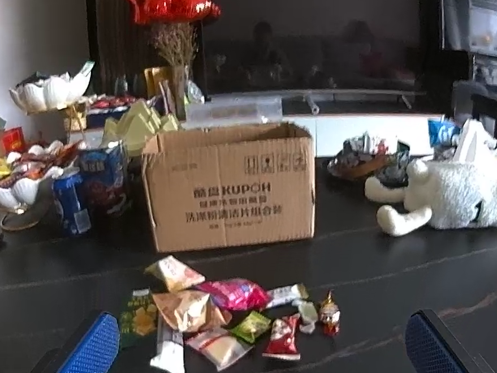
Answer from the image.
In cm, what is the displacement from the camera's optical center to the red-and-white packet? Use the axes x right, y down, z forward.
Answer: 2.0, 12.4, 32.1
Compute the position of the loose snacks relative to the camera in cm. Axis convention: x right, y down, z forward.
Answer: -1.2, 12.3, 33.9
